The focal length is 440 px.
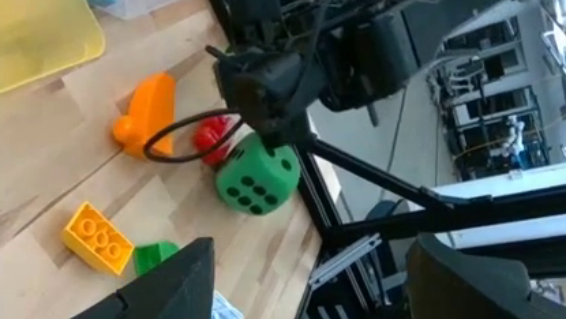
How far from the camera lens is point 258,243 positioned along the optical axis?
623 millimetres

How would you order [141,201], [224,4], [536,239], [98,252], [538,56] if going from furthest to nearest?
[538,56] > [536,239] > [224,4] > [141,201] > [98,252]

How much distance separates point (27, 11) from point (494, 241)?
3941 millimetres

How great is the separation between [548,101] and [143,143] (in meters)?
5.285

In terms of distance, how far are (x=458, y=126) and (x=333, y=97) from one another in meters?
5.088

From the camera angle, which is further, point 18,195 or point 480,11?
point 480,11

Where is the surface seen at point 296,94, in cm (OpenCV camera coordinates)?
(1.1, -5.5, 38.2)

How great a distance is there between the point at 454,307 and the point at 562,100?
5.509 meters

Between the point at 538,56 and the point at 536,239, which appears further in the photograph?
the point at 538,56

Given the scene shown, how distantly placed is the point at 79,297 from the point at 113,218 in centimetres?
7.9

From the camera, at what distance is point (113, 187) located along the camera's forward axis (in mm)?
418

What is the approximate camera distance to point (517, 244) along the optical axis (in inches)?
142.06

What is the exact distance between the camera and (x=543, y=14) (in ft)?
15.467

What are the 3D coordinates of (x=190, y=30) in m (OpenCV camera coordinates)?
(-0.124, -0.172, 0.593)

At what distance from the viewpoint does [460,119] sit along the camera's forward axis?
16.691ft

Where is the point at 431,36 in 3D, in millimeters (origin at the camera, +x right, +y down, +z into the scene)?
(129, -107, 391)

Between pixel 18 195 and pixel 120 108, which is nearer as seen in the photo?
pixel 18 195

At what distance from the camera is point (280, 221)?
0.690 metres

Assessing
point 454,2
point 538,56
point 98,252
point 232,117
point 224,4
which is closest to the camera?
point 98,252

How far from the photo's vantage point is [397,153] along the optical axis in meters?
4.169

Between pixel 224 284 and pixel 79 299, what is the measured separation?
0.203 metres

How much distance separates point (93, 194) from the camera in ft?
1.297

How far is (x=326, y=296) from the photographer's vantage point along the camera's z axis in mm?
862
